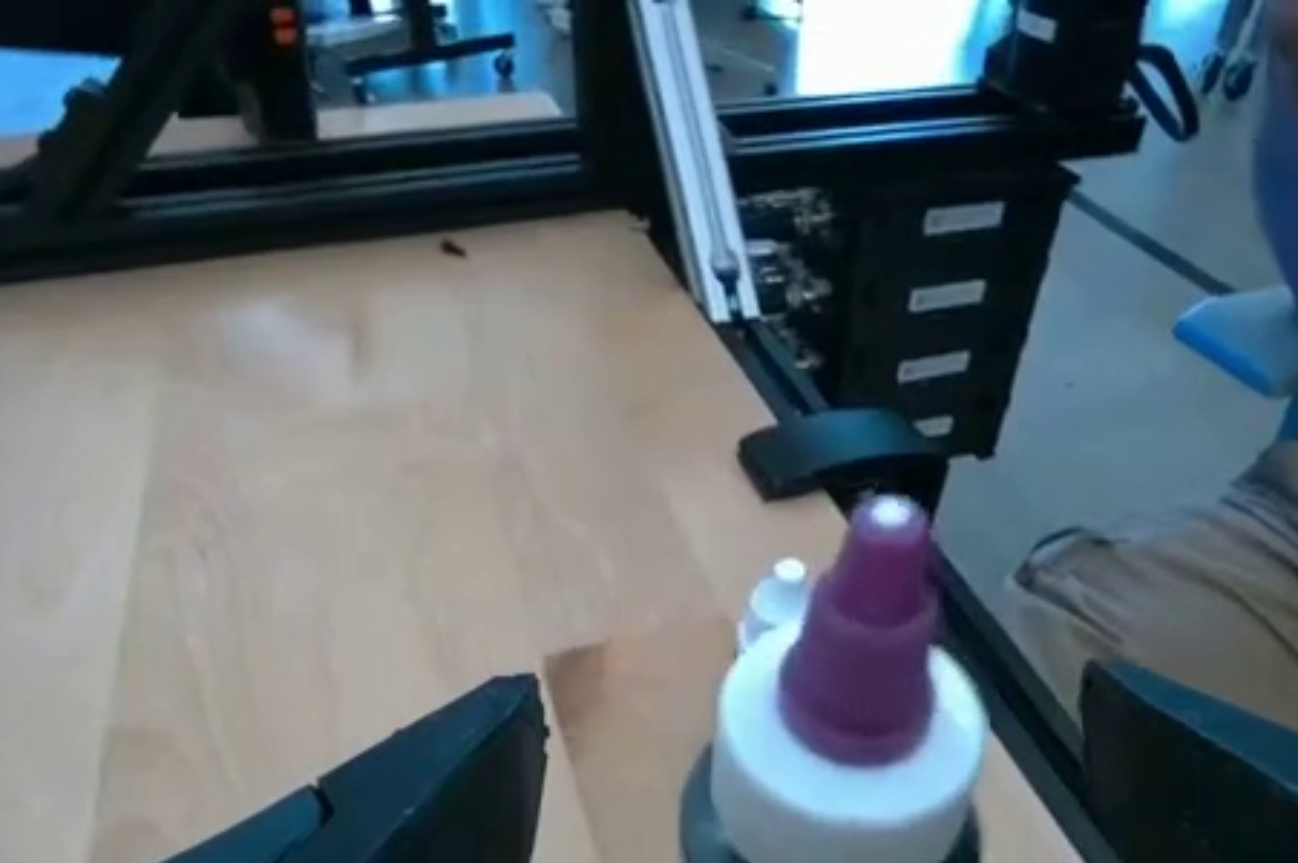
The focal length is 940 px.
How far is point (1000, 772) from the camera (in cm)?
19.9
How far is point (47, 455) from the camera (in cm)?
27.6
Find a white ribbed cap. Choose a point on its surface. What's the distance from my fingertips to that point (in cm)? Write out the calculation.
Where the fingertips would meet: at (807, 692), depth ≈ 11.0 cm
White ribbed cap: at (781, 594), depth ≈ 17.5 cm
Forward = object depth − fingertip depth = 17.5 − 11.0 = 6.5 cm
Right of the fingertips ≈ 0.1 cm
Down from the fingertips ≈ -0.7 cm
Total distance = √(forward² + right² + down²) = √(6.5² + 0.1² + (-0.7)²) = 6.5 cm
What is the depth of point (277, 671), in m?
0.22
